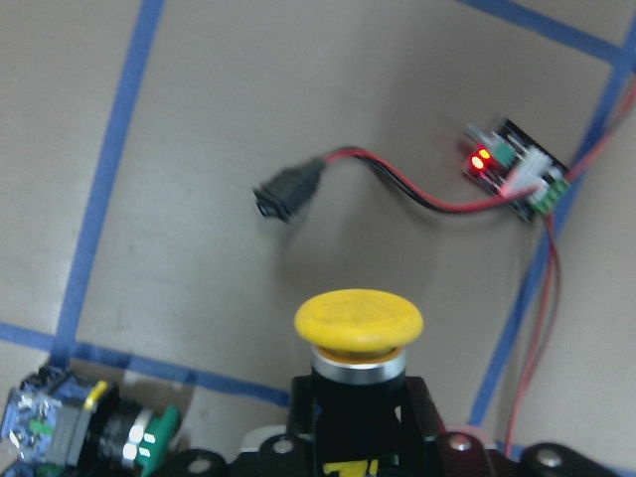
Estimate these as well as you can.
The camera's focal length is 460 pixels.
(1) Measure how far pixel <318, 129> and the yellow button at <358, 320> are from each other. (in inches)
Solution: 5.1 inches
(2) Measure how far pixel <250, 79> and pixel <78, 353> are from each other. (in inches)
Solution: 6.8 inches
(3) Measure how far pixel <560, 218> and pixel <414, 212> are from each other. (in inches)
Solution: 3.4 inches
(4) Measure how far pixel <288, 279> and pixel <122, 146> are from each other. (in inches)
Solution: 4.3 inches
